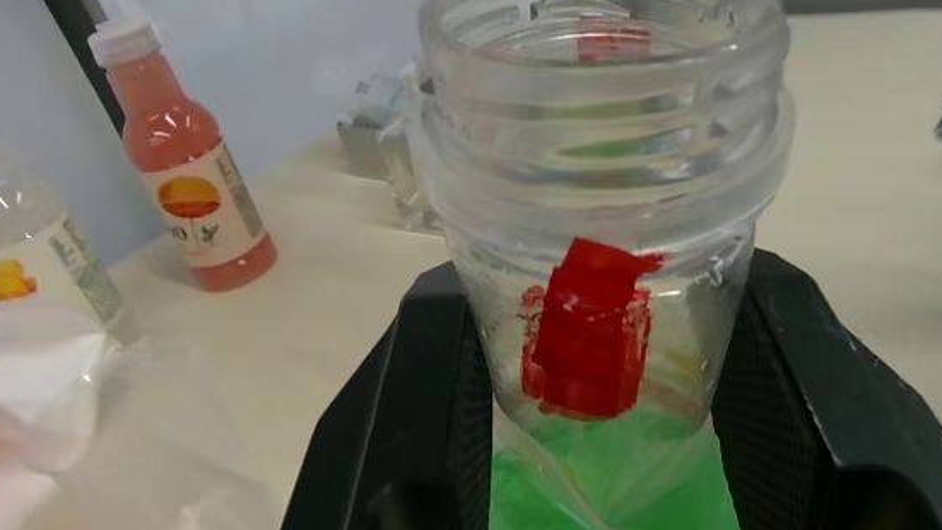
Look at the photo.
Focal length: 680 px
Side to side, the width of the red-liquid bottle is about 5.8 centimeters.
Taking its longest dimension, the red-liquid bottle measures about 20.3 centimeters.
